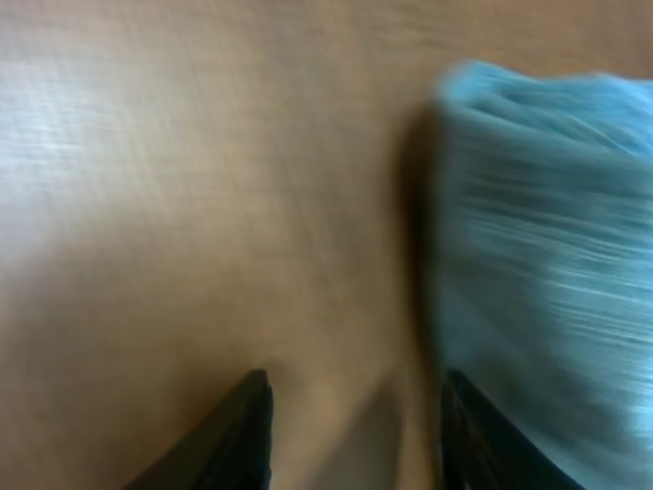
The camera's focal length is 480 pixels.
In which direction and by how much should the end effector translate sideways to align with the blue garment at 631,276?
5.9 centimeters right

How far is the blue garment at 631,276 beyond where the jaws currently end, along the gripper axis?
1.7 centimeters

